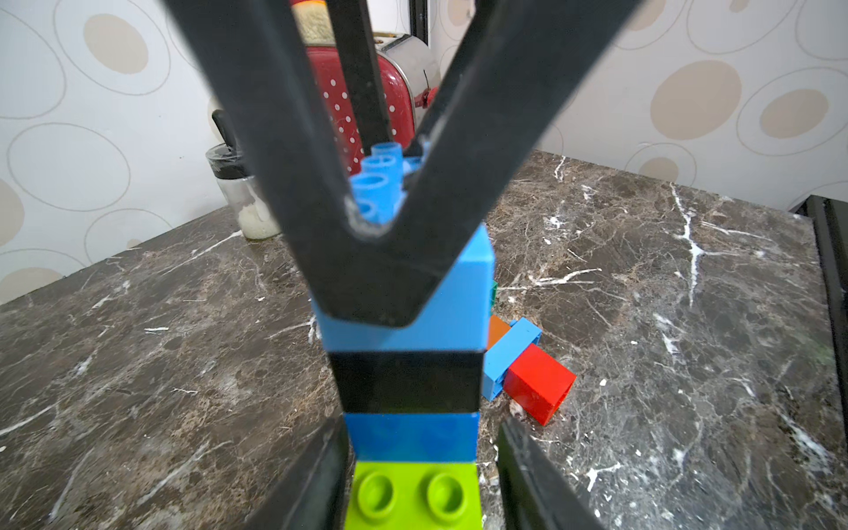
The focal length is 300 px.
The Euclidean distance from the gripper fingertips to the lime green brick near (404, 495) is 2.5 centimetres.
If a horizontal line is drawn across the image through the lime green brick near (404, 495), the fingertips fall above it.
